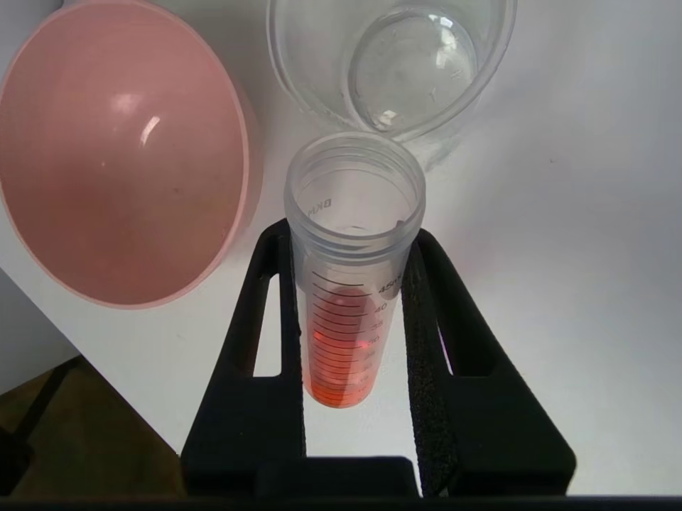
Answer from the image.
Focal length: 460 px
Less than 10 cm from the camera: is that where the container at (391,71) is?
No.
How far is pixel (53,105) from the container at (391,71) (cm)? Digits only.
18.8
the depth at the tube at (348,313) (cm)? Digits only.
12.4
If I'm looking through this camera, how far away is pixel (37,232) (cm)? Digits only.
24.0
